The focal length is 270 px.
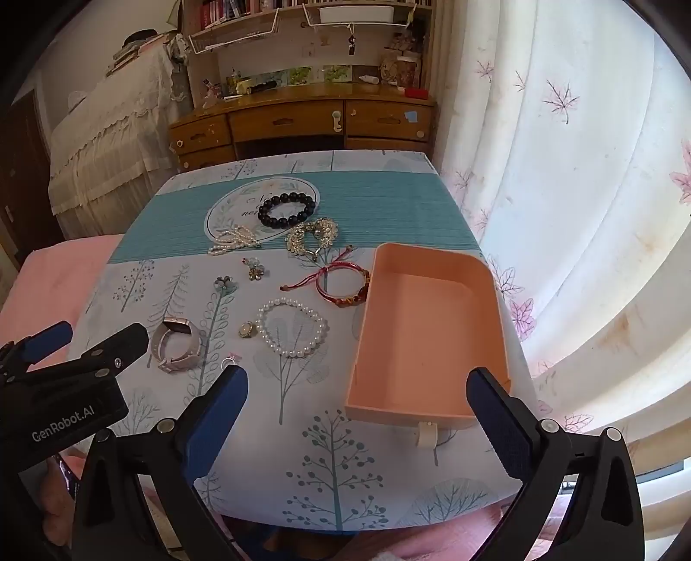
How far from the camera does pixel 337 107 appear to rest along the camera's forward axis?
834 mm

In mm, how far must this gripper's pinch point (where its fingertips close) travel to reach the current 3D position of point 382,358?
123

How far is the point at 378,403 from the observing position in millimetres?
220

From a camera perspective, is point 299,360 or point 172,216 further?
point 172,216

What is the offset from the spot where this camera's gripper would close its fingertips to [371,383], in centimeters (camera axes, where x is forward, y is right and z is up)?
(10.2, 1.2, -4.2)

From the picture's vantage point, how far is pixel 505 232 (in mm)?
419

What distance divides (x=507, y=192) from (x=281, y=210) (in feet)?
1.272

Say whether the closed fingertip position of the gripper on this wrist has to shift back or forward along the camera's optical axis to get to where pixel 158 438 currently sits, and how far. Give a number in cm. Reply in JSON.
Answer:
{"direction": "back", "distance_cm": 7.6}

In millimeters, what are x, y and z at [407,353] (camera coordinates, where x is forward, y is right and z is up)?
(253, 49, -56)

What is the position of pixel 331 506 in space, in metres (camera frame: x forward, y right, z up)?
(0.164, -0.020, -0.170)

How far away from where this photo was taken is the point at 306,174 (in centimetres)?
48.5

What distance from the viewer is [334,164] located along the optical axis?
0.512 metres

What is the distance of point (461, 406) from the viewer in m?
0.216

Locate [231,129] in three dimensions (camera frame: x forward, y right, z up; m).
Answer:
(0.896, -0.550, 0.734)

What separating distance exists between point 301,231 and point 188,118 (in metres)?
1.121

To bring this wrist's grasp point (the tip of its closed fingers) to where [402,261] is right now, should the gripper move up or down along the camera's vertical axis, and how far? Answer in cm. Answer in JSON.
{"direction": "up", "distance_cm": 7.7}

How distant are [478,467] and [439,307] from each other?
175 millimetres

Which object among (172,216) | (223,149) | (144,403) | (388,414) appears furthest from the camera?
(223,149)

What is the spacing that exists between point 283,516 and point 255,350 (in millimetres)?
168

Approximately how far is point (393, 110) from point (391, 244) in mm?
863

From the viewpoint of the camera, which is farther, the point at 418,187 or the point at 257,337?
the point at 418,187

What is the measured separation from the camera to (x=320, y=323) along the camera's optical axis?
273 millimetres

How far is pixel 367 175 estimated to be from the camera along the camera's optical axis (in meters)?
0.479

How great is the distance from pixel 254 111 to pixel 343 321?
1.056m

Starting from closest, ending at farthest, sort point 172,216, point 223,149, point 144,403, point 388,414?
point 388,414
point 144,403
point 172,216
point 223,149

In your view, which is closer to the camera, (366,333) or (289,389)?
(289,389)

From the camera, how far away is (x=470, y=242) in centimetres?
36.2
